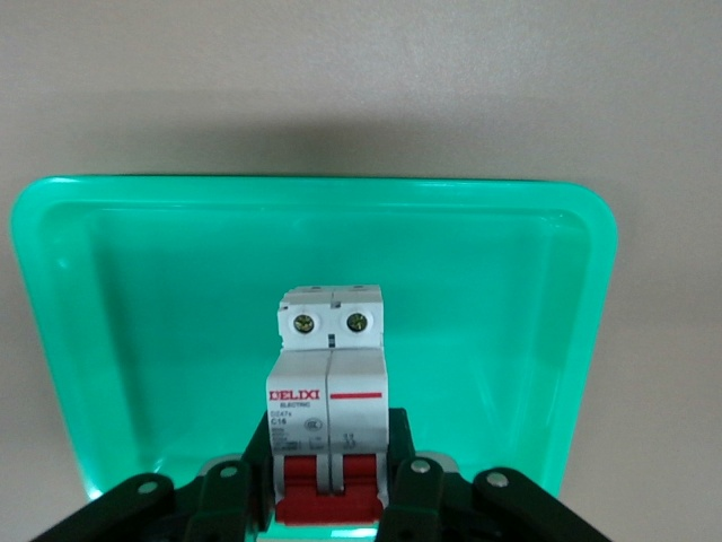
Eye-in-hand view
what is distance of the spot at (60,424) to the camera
Roughly 32.2 cm.
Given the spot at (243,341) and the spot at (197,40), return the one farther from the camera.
The spot at (243,341) is further away.
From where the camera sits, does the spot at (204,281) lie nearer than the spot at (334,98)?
No
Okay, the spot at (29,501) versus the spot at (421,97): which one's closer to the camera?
The spot at (421,97), it seems.
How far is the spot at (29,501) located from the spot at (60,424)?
About 9.0 cm, straight-line.
